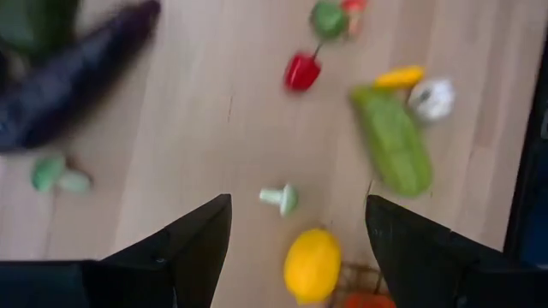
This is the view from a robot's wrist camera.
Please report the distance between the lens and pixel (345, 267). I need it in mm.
305 mm
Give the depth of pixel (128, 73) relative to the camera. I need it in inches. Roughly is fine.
9 in
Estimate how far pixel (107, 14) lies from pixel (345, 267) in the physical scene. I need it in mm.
333 mm
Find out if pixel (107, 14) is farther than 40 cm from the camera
no
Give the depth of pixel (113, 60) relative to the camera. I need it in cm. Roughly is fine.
21 cm
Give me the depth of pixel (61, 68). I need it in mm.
192 mm
